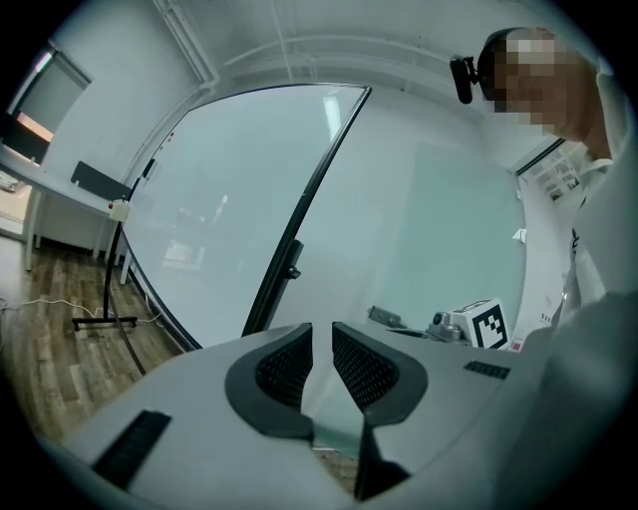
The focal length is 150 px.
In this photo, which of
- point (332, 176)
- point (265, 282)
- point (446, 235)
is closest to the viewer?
point (265, 282)

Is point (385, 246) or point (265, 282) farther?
point (385, 246)

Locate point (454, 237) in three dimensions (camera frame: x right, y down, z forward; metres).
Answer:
(0.787, -0.089, 0.711)

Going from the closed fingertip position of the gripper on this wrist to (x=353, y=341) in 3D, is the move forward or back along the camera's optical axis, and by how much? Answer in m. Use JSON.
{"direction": "back", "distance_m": 0.028}

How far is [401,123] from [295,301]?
5.177 ft

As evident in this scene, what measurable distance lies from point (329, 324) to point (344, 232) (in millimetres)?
534

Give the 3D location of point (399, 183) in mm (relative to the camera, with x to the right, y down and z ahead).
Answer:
(503, -440, 844)

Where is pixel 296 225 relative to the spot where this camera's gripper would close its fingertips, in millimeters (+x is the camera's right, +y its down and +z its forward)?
(-52, -105, 168)

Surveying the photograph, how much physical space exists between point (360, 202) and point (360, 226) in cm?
15.6

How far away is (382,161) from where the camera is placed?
2.918 feet

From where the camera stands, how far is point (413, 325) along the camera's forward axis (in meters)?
0.698

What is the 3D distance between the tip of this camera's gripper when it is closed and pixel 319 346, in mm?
823

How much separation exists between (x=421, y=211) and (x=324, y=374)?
1112mm

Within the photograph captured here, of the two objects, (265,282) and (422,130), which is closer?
(265,282)

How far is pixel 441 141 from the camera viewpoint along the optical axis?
0.814 metres

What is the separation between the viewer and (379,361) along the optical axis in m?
0.063

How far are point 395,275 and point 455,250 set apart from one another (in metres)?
0.399

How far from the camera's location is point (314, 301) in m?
0.837

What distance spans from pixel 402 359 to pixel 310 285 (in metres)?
0.819

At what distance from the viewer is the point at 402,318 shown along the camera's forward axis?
0.721 m

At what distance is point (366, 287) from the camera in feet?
2.607

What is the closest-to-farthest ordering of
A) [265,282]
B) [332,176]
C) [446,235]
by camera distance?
[265,282], [446,235], [332,176]

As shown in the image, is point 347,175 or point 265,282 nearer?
point 265,282

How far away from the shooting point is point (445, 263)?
2.319 feet

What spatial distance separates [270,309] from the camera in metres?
0.255

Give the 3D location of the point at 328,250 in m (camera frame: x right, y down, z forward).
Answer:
(0.048, -0.013, 0.871)

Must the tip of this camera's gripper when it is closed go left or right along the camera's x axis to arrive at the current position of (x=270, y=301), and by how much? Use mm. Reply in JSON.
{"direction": "left", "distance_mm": 96}
